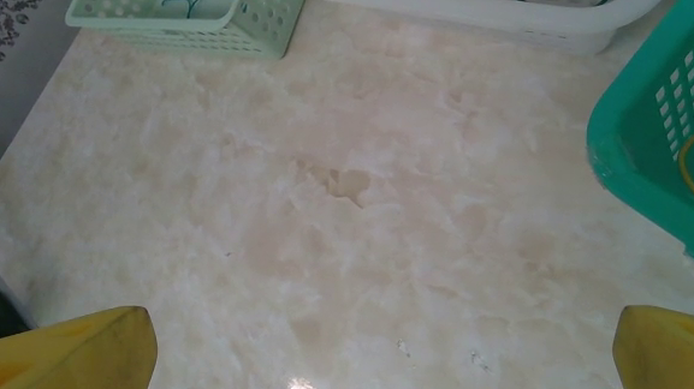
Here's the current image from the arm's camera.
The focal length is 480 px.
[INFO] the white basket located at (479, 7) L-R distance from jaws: right by 5.2 centimetres
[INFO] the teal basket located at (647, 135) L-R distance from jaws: right by 12.8 centimetres
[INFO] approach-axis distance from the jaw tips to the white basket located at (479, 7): 19.3 centimetres
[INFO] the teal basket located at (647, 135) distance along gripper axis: 13.9 centimetres
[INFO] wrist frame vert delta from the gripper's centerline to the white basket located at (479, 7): up by 3.2 centimetres
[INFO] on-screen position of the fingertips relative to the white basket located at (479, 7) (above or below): below
